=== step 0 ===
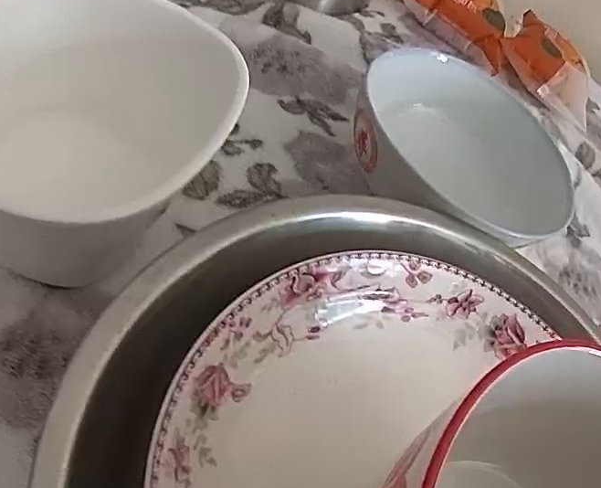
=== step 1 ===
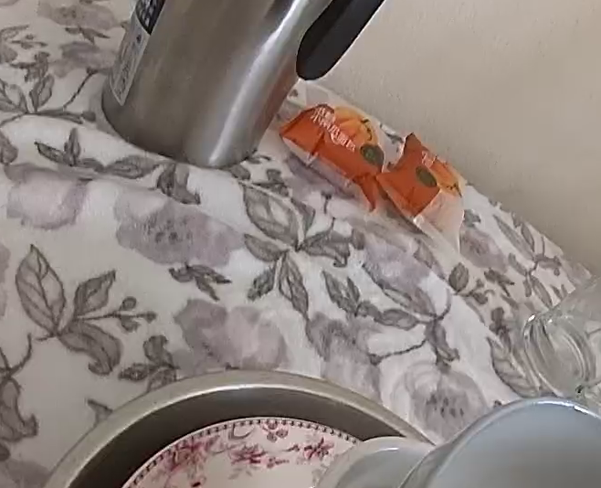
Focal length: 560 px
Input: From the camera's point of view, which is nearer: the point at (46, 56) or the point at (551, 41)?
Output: It looks like the point at (46, 56) is nearer.
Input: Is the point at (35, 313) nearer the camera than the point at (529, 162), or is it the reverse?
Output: The point at (35, 313).
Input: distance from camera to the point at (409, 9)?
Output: It's roughly 0.500 metres from the lens.
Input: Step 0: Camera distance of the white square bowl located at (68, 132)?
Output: Estimated at 0.224 metres.
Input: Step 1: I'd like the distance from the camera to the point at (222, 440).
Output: About 0.213 metres from the camera.
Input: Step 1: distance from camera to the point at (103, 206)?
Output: It's about 0.315 metres away.
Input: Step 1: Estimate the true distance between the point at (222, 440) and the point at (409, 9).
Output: Around 0.438 metres.
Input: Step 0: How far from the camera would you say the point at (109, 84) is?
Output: Somewhere near 0.218 metres.
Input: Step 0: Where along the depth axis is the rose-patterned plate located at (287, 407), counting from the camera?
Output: 0.164 metres.
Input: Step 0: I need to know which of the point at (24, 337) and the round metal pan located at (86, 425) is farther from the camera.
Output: It would be the point at (24, 337).
